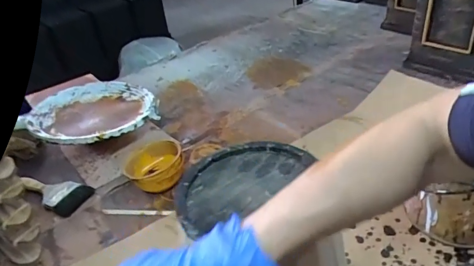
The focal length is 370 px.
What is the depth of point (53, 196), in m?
0.749
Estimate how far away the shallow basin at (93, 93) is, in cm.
92.1
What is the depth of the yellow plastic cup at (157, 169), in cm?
74.6
